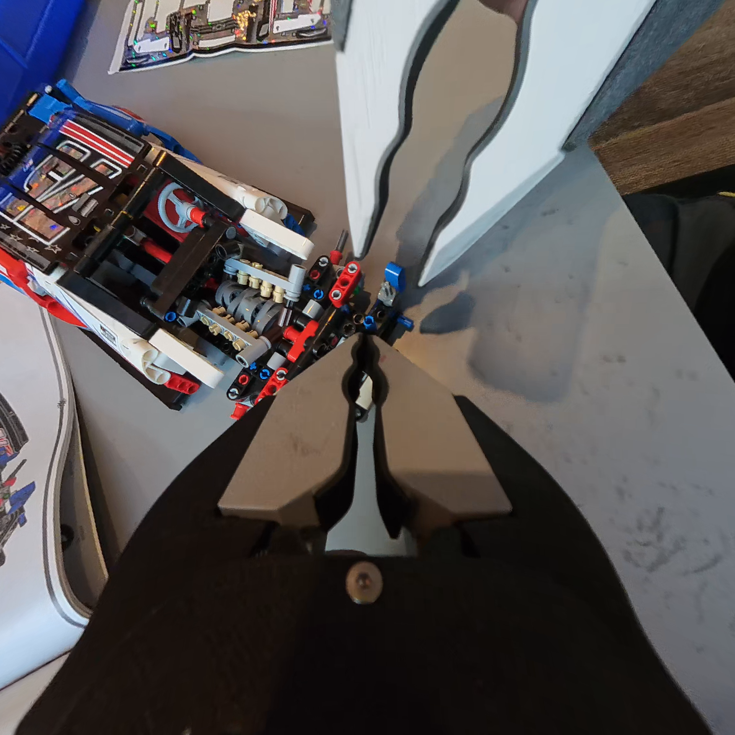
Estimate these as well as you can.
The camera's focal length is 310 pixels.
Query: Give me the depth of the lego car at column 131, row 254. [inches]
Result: 6.1
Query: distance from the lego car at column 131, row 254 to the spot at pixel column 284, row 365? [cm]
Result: 9.6
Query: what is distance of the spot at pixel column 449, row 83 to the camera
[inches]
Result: 8.2
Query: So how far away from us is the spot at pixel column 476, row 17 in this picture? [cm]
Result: 21.7
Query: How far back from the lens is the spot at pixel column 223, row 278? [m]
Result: 0.159
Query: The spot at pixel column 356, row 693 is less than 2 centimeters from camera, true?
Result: no
